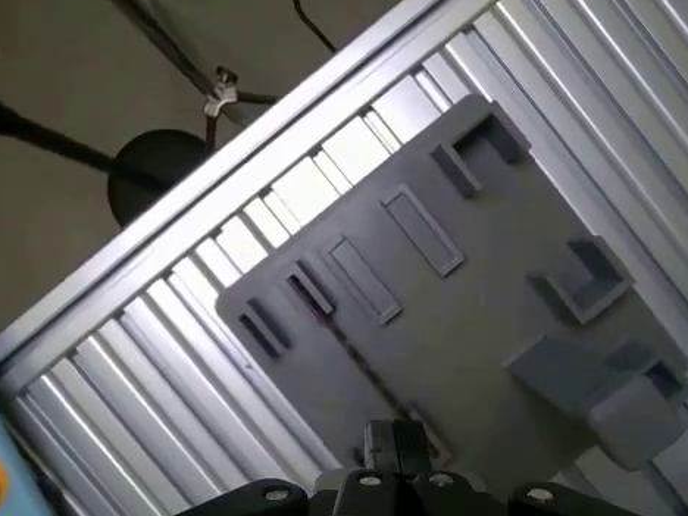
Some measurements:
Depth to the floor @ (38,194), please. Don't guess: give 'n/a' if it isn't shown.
Approx. 114.3 centimetres
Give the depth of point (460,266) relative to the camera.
Approx. 34.9 centimetres
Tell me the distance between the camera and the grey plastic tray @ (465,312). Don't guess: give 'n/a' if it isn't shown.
Approx. 34.9 centimetres
